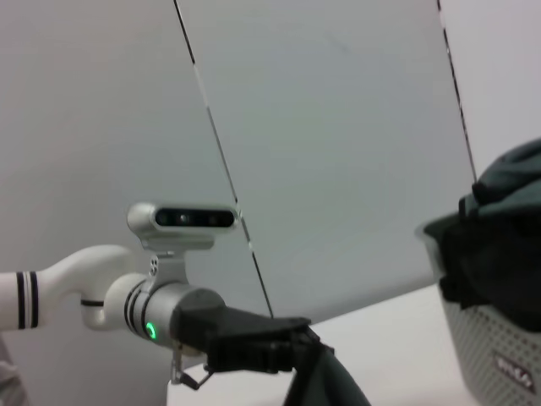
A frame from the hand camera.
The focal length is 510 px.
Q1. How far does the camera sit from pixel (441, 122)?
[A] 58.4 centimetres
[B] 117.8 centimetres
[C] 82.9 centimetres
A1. C

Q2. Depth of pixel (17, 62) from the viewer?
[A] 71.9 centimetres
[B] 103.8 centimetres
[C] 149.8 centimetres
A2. A

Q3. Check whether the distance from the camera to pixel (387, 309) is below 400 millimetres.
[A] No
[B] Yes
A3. A

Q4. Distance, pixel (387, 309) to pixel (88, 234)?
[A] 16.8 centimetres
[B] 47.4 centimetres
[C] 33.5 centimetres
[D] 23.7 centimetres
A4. B

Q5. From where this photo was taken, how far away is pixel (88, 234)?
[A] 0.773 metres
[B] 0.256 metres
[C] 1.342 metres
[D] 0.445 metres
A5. A

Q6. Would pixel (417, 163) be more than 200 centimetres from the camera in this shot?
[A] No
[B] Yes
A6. A

